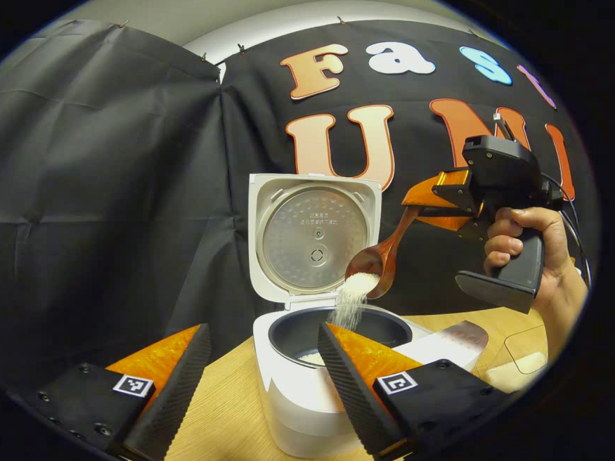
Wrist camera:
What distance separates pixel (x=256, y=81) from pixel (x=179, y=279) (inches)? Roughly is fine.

35 inches

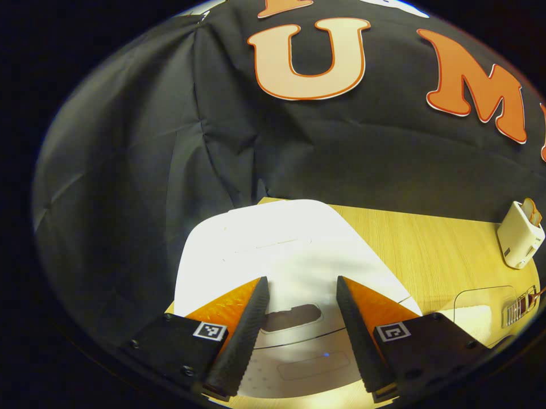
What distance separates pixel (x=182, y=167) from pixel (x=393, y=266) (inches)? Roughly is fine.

27 inches

